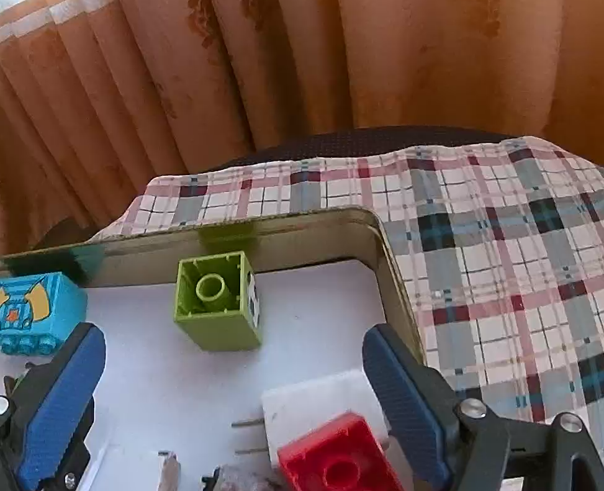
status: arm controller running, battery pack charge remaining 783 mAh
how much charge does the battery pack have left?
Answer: 783 mAh
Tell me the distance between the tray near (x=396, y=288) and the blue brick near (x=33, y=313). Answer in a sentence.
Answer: The tray near (x=396, y=288) and the blue brick near (x=33, y=313) are 18.5cm apart.
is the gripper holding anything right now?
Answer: no, its jaws are open and there's nothing gripped between them.
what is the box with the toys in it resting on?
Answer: it's resting on a plaid cloth.
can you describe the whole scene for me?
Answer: an open gripper with blue pads is reaching over a shallow box that holds a few toy bricks and a white plug-like thing with two metal prongs. the box sits on a plaid cloth, and orange-brown curtains hang in the background.
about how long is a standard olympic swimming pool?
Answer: 50 metres
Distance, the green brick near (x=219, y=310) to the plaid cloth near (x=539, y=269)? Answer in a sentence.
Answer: The real-world distance between the green brick near (x=219, y=310) and the plaid cloth near (x=539, y=269) is approximately 18.0cm.
